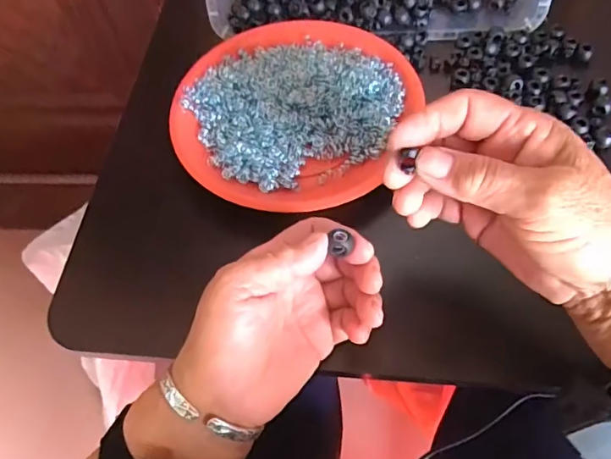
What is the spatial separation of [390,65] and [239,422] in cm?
29.3

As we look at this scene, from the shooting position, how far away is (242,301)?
24.5cm

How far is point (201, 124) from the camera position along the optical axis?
0.392 meters

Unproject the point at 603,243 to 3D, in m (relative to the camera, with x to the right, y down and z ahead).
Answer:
(0.128, 0.006, 0.209)

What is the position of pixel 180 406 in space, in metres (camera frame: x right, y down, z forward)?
(-0.063, 0.089, 0.245)

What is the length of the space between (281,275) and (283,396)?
0.074 m

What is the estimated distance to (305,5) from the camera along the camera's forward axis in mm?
448

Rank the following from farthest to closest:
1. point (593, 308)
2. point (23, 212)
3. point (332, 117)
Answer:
point (23, 212)
point (332, 117)
point (593, 308)

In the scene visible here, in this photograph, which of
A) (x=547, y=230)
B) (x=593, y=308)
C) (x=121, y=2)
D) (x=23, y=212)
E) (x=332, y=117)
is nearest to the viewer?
(x=547, y=230)

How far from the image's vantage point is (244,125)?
38.4 centimetres

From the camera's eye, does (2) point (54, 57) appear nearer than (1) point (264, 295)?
No

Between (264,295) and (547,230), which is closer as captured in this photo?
(547,230)

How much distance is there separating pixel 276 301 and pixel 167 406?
76 mm

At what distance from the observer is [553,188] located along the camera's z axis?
20.5cm

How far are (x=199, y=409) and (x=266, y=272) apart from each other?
7.7 centimetres

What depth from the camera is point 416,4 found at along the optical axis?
0.439 m

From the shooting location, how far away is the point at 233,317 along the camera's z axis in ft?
0.802

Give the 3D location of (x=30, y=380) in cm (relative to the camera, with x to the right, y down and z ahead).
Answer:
(-71.9, 39.4, 127.2)

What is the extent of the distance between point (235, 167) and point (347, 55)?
13.9 cm

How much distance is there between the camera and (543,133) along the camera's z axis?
22.6 centimetres

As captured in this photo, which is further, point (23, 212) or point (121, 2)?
point (23, 212)

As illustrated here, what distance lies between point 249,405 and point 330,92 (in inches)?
9.52

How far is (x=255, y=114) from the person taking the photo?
38.4 centimetres
